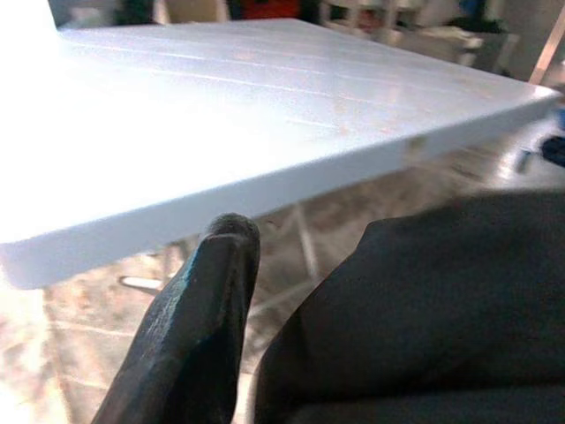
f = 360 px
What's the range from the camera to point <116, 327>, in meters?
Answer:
0.976 meters
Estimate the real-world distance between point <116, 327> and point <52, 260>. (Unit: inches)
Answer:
33.2 inches
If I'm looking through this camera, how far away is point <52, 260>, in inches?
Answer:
9.5 inches
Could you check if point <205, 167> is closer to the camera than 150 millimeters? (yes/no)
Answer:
no
